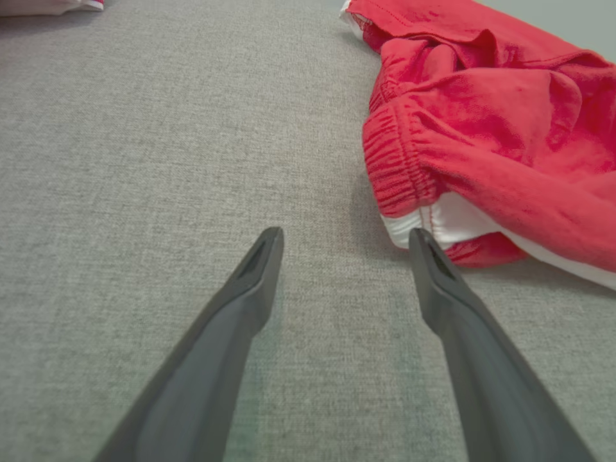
What's the depth to the point at 438,20? Give it in cm.
Approximately 19.7 centimeters.
What's the depth to the point at 187,280? Give it in cm.
Approximately 11.8 centimeters.
What's the depth to the point at 612,294? Give it in cm.
Approximately 13.4 centimeters.
What's the depth to the point at 607,243? Give it in cm.
Approximately 10.9 centimeters.
What's the depth to the point at 68,319? Give it in cm.
Approximately 10.7 centimeters.
What's the depth to the point at 265,198? Give it in cm.
Approximately 14.0 centimeters.
